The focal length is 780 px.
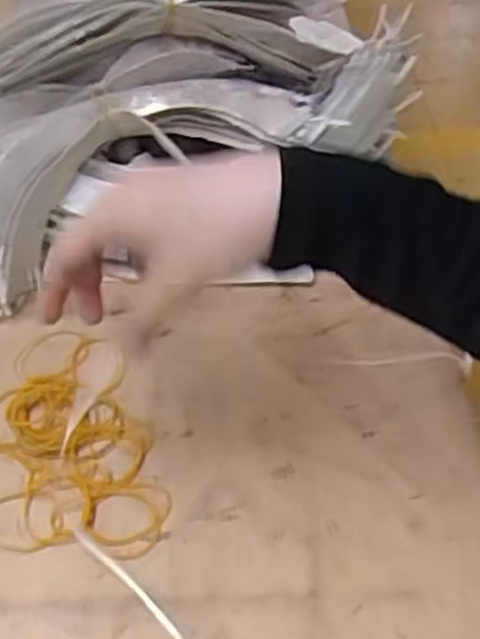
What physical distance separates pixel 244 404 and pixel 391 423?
8.6 cm

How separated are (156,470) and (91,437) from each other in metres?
0.044

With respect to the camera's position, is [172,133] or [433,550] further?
[172,133]

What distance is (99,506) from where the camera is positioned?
0.418 meters

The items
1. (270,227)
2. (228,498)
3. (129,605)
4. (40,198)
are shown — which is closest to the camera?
(270,227)

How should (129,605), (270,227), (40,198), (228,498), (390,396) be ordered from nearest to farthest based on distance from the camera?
(270,227) < (129,605) < (228,498) < (390,396) < (40,198)

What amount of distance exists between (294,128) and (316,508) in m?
0.260

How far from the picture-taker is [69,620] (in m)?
0.375

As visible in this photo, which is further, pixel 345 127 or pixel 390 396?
pixel 345 127

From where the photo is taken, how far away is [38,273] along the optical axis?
52.6 centimetres

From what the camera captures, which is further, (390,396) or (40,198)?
(40,198)

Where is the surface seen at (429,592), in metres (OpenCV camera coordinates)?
(0.093, 0.135, 0.386)

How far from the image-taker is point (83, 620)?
1.232 ft

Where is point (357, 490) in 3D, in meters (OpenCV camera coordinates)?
(0.064, 0.094, 0.426)

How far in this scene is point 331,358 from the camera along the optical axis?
489 mm

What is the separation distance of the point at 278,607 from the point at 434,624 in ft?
0.244

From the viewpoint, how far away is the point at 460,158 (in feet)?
5.734

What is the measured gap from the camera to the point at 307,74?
57.3cm

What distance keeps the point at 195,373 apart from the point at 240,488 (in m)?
0.083

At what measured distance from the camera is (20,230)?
519mm

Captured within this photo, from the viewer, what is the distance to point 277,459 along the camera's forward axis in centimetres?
44.0

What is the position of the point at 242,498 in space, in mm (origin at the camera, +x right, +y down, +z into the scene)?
(1, 98, 424)

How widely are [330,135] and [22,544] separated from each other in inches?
12.85
